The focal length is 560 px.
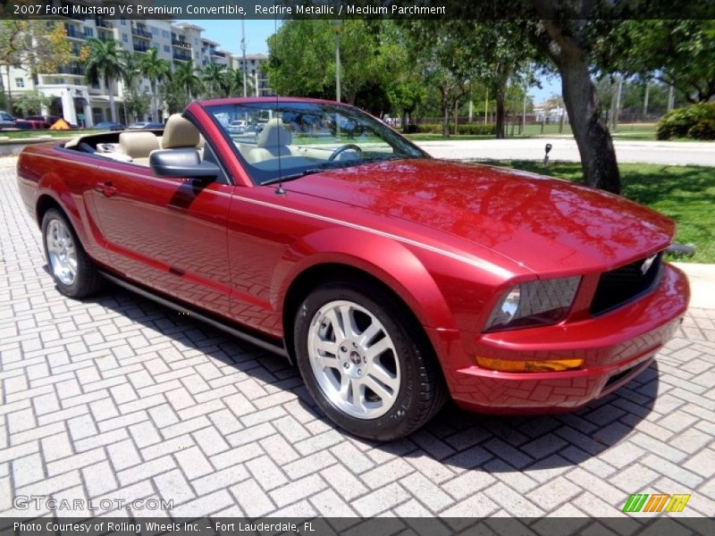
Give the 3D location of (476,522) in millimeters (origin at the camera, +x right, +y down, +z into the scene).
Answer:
(481, 1026, 2242)

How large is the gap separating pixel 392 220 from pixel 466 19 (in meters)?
7.61

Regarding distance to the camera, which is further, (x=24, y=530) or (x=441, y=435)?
(x=441, y=435)

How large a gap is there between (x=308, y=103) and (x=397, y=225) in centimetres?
201

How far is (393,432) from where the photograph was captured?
8.60 ft

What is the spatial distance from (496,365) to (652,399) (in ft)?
5.02

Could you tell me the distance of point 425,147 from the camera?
85.9 ft

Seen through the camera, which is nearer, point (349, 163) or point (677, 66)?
point (349, 163)

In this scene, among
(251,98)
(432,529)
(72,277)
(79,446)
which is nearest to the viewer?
(432,529)

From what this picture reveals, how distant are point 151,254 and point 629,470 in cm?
311

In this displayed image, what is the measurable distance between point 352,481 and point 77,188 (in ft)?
11.0

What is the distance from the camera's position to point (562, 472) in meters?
2.55

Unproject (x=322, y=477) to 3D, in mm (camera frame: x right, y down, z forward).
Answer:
(-161, 954, 2531)

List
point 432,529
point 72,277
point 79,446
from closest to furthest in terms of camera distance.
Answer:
point 432,529
point 79,446
point 72,277

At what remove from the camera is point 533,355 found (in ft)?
7.19

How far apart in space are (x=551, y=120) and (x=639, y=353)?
82.5 meters

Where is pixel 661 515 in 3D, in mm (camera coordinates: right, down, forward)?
(1248, 1013, 2279)

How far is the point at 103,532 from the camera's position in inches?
87.5

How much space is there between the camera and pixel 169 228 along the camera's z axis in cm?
355

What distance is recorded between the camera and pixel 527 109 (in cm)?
7200

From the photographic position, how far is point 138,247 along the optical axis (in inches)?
154

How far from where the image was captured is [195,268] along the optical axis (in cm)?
344

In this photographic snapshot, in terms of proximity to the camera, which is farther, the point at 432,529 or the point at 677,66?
the point at 677,66
